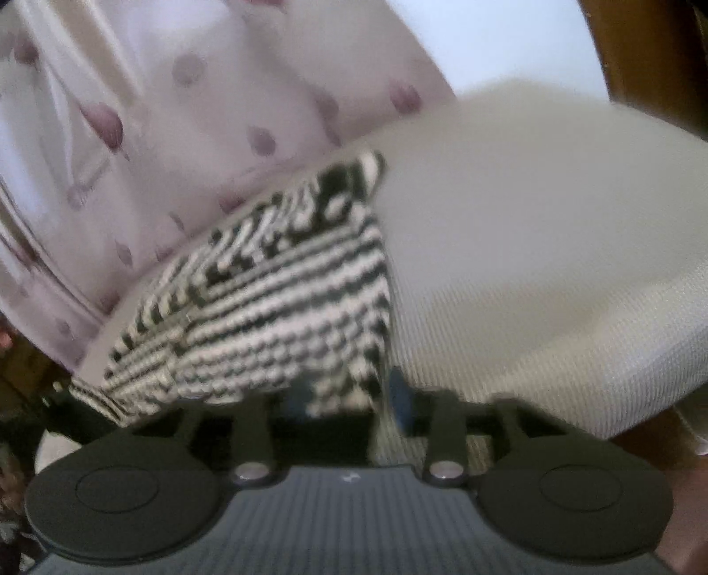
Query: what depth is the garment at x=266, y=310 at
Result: 28.2 cm
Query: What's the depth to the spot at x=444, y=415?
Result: 7.7 cm
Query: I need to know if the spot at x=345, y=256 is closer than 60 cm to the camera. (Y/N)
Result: Y
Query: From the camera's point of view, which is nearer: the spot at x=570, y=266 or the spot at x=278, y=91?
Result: the spot at x=570, y=266
